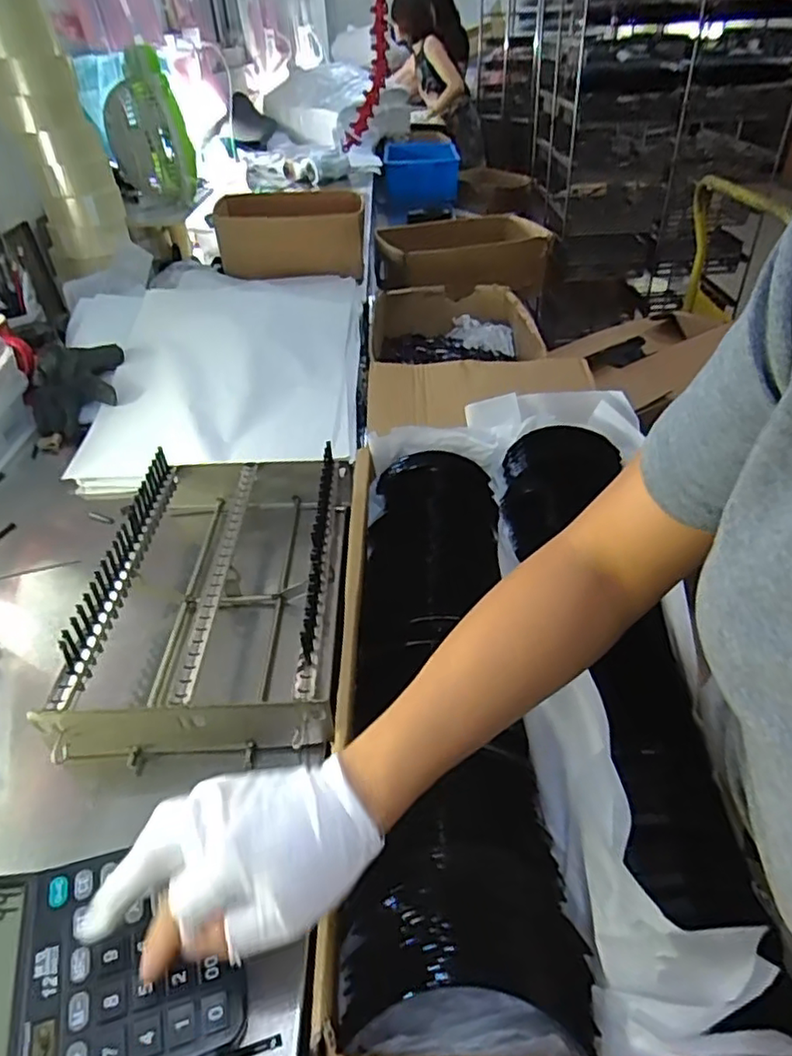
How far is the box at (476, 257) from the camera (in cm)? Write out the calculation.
Endpoints: (375, 245), (551, 254)
Actual span ~ 43.9 cm
Span in the image = sqrt((551 - 375)**2 + (254 - 245)**2) = 176 px
Focal length ~ 610 px
Distance = focal length * actual span / span in the image = 610 * 43.9 / 176 = 152.2 cm
